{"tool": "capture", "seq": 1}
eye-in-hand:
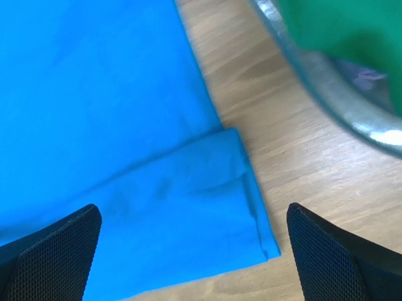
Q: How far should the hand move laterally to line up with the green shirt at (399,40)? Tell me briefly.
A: Roughly 5.8 cm to the right for the green shirt at (399,40).
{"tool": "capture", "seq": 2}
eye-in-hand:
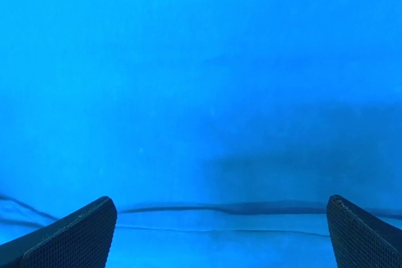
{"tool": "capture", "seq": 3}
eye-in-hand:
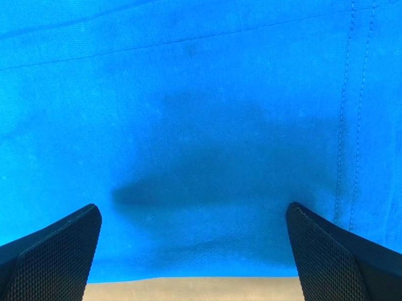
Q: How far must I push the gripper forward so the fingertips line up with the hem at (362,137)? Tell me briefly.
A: About 1.4 cm along the axis.
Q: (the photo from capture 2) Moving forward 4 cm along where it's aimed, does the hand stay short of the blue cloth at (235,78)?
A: yes
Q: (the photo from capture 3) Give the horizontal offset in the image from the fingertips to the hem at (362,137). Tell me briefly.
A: I'd say 7.0 cm to the right.
